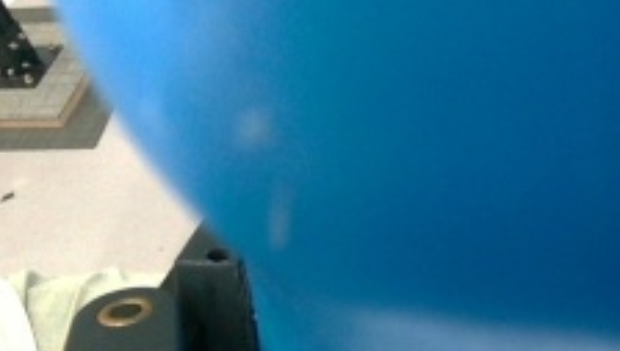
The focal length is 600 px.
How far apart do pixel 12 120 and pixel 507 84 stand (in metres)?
1.50

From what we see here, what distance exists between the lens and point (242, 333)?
0.08 meters

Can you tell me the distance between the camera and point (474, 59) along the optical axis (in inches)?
1.61

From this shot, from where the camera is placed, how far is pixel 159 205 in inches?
45.70

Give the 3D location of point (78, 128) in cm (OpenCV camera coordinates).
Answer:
(-48.7, -10.1, 135.3)

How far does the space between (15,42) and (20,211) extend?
44.9 centimetres

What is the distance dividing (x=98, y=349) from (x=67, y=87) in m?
1.48

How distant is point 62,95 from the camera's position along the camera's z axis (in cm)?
142.2

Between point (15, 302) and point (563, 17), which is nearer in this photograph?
point (563, 17)

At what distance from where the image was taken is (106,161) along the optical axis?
126.3cm

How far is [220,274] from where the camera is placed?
0.271 feet

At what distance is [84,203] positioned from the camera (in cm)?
118.9

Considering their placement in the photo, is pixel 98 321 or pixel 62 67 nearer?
pixel 98 321

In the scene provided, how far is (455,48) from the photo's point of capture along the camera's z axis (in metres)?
0.04

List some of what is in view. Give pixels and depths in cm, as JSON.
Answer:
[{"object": "blue bottle", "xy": [518, 87], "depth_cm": 4.1}]

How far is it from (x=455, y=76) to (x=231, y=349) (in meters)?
0.06

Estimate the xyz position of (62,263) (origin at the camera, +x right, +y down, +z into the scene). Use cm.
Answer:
(-41.9, 15.2, 109.0)

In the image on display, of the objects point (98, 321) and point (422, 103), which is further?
point (98, 321)
